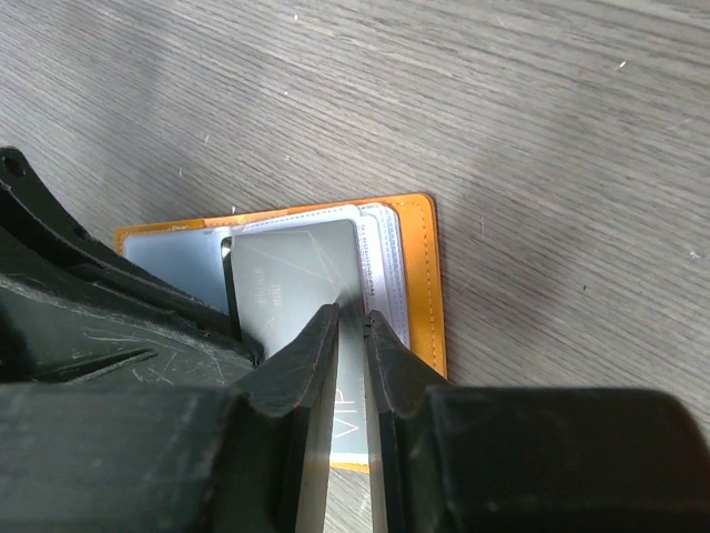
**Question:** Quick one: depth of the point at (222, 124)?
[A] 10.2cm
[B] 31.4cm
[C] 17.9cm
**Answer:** [C]

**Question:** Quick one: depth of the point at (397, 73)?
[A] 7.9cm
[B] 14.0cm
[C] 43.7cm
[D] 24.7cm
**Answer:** [B]

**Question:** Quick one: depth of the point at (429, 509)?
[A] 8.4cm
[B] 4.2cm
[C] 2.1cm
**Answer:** [B]

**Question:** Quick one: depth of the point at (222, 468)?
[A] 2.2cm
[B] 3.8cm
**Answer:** [B]

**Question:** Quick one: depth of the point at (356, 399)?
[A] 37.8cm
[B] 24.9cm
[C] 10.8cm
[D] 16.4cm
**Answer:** [D]

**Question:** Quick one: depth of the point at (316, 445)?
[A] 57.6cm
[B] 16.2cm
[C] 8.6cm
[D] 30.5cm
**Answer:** [C]

